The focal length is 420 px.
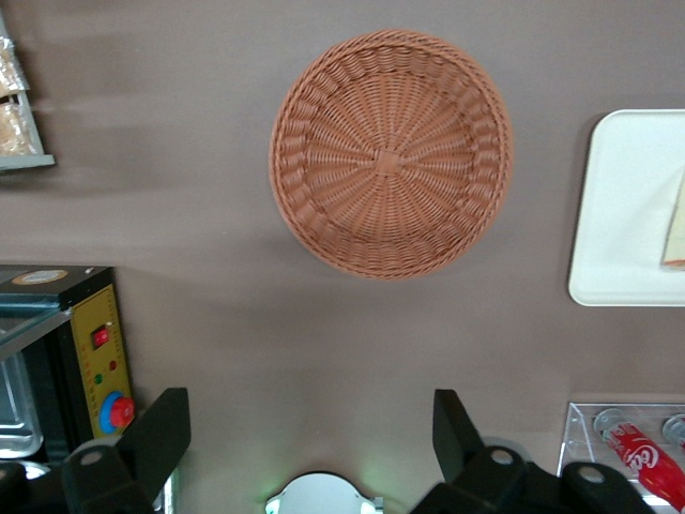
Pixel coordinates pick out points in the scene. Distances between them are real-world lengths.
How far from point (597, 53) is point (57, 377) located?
0.78 meters

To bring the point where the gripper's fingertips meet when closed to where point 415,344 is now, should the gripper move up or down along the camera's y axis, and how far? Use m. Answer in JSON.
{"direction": "down", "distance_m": 0.071}

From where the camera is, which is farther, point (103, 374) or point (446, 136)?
point (103, 374)

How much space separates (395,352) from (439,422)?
50.6cm

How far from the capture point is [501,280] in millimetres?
595

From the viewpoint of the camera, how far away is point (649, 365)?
2.052 feet

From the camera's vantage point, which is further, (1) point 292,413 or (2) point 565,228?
(1) point 292,413

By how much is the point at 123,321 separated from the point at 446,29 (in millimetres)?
612

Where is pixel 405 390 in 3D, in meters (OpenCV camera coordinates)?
(0.094, 0.201, 0.652)

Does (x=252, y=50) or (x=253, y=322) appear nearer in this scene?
(x=252, y=50)

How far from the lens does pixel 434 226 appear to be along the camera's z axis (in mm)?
559

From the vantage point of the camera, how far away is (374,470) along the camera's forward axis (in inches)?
27.48

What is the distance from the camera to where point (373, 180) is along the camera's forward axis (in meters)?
0.55

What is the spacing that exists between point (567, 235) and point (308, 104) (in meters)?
0.39

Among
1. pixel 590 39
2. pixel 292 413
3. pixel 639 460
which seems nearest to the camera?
pixel 590 39

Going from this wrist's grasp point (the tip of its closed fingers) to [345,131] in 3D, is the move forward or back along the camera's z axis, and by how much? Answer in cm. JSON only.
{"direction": "forward", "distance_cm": 36.9}

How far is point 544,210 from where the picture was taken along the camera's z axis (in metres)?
0.56

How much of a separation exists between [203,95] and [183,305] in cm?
30.0

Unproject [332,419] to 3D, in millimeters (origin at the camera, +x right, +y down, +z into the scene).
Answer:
(-21, 254, 672)

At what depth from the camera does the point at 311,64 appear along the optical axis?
0.47 meters

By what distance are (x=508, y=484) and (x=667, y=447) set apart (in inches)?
30.14

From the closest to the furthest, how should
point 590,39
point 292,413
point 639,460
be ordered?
point 590,39, point 639,460, point 292,413

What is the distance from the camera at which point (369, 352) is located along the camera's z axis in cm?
63.5

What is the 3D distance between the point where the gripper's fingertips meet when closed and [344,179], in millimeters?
420

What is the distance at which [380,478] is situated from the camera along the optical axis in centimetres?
70.2

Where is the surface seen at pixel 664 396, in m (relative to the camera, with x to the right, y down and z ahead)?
(0.493, 0.208, 0.639)

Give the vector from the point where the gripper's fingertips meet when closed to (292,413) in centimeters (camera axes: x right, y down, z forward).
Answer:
(-7.3, 19.3, 50.8)
